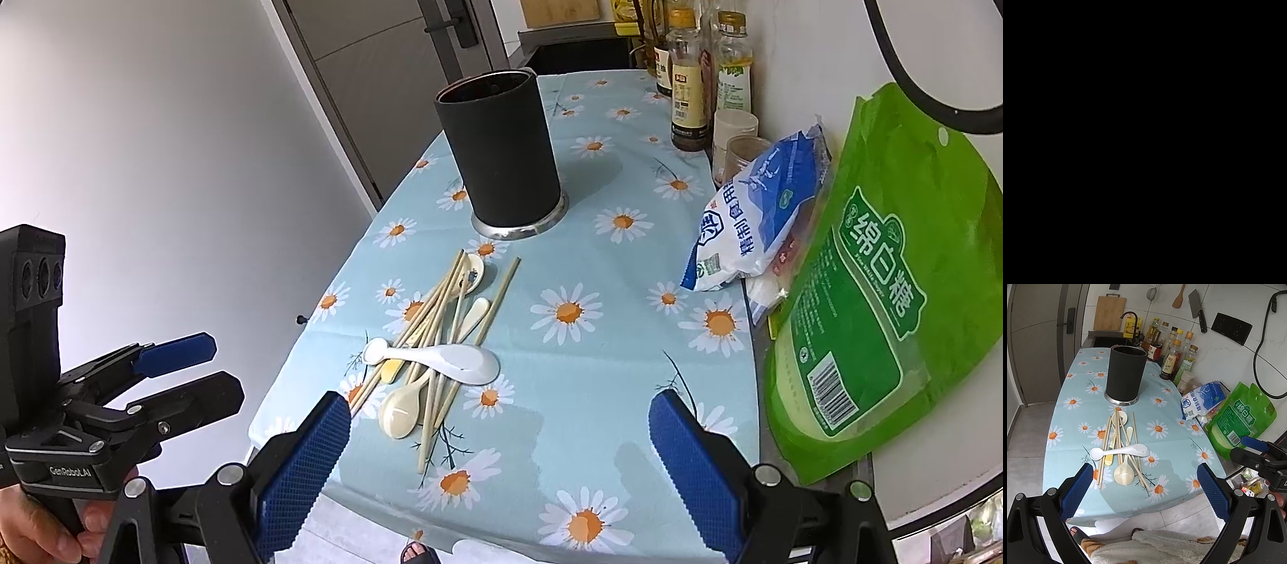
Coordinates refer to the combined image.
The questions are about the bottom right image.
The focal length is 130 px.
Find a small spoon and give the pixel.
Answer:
(1120, 418)

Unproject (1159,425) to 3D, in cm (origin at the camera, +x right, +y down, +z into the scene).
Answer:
(3.7, 0.5, 39.3)

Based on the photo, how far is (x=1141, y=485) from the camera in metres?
0.26

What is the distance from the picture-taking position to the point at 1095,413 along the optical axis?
1.193 feet

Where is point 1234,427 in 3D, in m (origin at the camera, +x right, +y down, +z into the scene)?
(0.255, 0.009, 0.330)

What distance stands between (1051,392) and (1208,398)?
1.71m

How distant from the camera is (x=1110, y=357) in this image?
325 millimetres

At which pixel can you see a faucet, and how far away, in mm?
(1136,321), 904 mm

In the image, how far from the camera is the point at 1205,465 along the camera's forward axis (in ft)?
0.34

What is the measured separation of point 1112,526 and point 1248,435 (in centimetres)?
108.8

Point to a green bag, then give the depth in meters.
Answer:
(1242, 417), 0.309 meters

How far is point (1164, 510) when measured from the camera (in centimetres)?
99.8

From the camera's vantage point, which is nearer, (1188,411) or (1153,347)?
(1188,411)

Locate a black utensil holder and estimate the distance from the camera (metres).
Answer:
[1126,374], 0.342 metres

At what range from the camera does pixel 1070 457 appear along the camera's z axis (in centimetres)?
25.6

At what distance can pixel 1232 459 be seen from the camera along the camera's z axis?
13.2 cm

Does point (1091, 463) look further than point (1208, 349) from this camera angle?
No

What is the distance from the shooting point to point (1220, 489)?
7.1 cm

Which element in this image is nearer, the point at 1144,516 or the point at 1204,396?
the point at 1204,396

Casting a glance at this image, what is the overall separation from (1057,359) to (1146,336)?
3.377 feet

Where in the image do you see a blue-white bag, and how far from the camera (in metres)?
[1204, 400], 0.429 metres

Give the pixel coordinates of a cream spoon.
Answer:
(1124, 474)

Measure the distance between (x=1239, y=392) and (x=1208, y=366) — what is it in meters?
0.20
